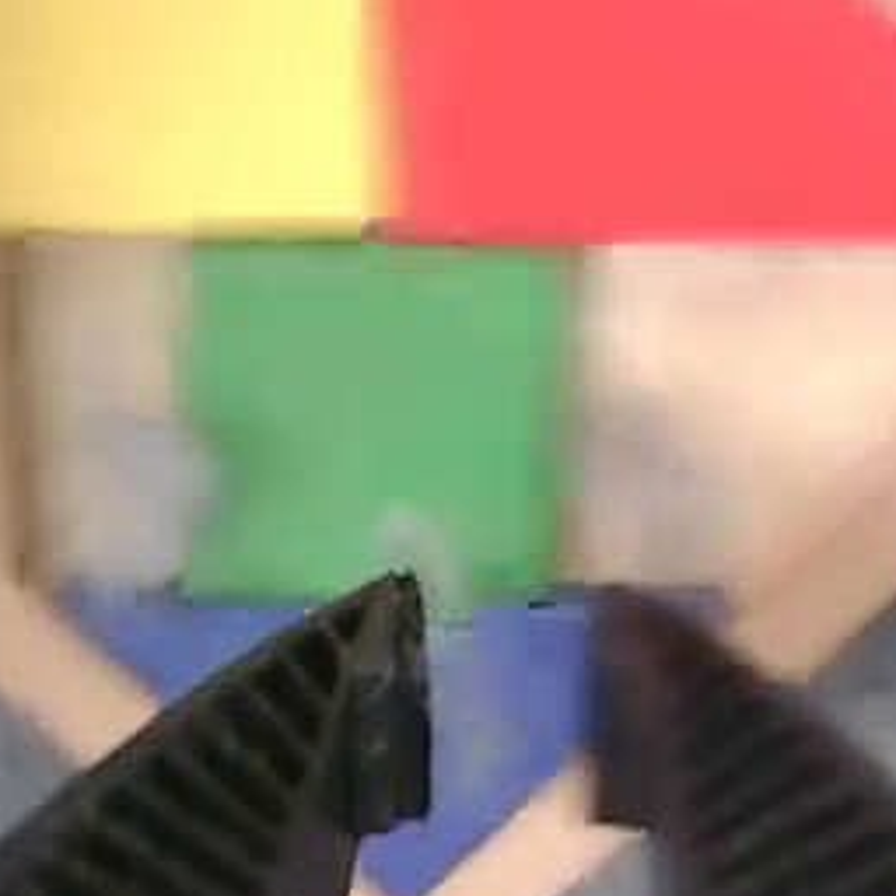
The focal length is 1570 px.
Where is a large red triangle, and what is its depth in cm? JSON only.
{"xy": [635, 54], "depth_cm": 15.1}
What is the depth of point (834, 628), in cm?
16.3
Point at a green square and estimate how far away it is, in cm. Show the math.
Position in the image: (376, 386)
Endpoints: (189, 418), (560, 423)
Apparent size = √((560 - 189)² + (423 - 418)²) = 371 px
Physical size ≈ 3.6 cm
Distance from the camera = focal length · physical size / apparent size = 1570 · 3.6 / 371 = 15.2 cm
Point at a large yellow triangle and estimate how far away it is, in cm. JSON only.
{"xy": [113, 36], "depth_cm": 14.7}
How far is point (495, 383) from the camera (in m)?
0.156
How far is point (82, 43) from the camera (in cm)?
14.7
